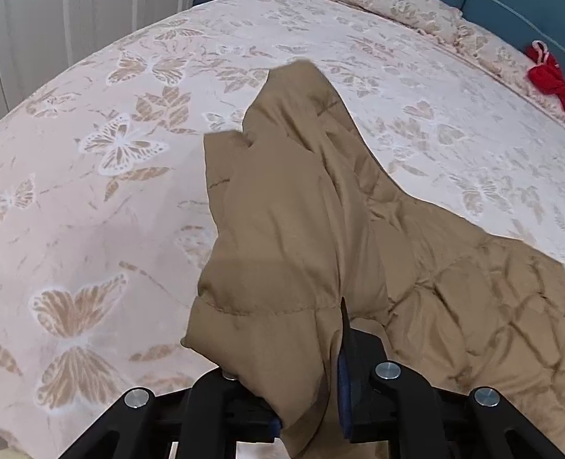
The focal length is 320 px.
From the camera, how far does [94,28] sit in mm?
942

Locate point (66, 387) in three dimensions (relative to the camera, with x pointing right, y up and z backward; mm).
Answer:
(-175, -123, -190)

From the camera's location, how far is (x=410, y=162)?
0.47m

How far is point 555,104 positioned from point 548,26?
525 millimetres

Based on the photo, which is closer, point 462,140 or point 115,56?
point 115,56

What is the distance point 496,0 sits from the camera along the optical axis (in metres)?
1.06

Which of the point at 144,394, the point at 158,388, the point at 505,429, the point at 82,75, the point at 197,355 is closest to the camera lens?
the point at 505,429

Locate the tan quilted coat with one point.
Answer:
(292, 233)

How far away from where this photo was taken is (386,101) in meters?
0.58

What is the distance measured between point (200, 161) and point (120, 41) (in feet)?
1.39

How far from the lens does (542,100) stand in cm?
101.9

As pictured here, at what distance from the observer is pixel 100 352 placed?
217 millimetres

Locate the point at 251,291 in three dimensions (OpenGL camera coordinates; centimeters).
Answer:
(-0.9, -1.9, -9.6)

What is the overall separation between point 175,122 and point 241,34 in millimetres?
376

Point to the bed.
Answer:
[115, 204]

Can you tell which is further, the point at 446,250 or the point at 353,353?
the point at 446,250

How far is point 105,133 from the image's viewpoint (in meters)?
0.36

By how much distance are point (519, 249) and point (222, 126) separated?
429mm

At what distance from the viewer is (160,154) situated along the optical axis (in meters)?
0.36
